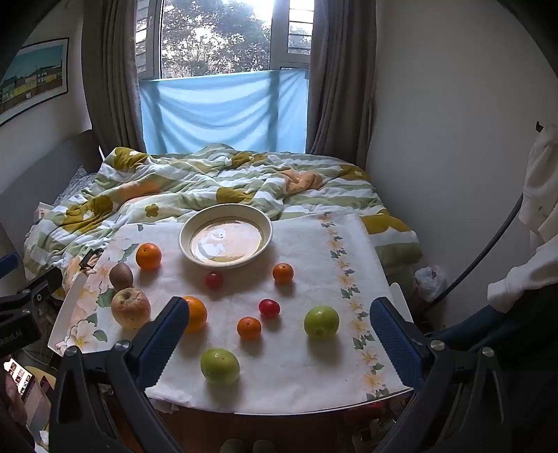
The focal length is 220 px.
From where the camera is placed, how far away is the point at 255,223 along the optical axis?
493 millimetres

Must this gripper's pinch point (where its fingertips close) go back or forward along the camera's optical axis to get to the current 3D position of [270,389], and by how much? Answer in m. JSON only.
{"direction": "forward", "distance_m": 0.111}

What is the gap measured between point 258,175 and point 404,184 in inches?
30.39

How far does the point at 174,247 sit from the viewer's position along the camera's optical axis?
1.439 feet

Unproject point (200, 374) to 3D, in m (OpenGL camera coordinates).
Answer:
(-0.114, -0.196, -0.247)

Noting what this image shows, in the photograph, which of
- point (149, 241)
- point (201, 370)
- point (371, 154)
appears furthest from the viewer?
point (371, 154)

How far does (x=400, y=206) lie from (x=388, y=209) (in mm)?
130

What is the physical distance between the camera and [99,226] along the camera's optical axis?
2.517 ft

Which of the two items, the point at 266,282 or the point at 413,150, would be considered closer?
the point at 266,282

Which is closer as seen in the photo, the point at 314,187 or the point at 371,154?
the point at 314,187

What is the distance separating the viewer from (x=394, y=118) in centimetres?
93.8

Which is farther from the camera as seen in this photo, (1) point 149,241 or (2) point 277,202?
(2) point 277,202

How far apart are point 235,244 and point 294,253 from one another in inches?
4.91

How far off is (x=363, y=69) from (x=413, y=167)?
0.801m

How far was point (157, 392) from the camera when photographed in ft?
0.686

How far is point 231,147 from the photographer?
1.410 metres

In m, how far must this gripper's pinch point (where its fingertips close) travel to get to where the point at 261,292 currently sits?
0.247

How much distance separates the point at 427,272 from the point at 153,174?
1334mm

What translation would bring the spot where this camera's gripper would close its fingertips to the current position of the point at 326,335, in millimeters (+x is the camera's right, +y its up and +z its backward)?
(67, -104, -152)

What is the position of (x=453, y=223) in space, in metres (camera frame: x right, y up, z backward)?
(0.676, 0.058, -0.628)

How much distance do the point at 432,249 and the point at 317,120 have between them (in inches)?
44.04

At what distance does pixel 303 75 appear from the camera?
121.1cm

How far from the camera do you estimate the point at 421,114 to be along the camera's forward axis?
2.337ft

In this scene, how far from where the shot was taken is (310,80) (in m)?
1.124

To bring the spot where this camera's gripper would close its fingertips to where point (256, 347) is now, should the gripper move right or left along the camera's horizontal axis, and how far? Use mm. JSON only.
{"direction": "left", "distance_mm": 34}

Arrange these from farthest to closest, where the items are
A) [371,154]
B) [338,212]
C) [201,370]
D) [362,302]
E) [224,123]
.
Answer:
[224,123] → [371,154] → [338,212] → [362,302] → [201,370]

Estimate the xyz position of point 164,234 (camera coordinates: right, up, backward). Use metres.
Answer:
(-0.279, 0.009, -0.468)
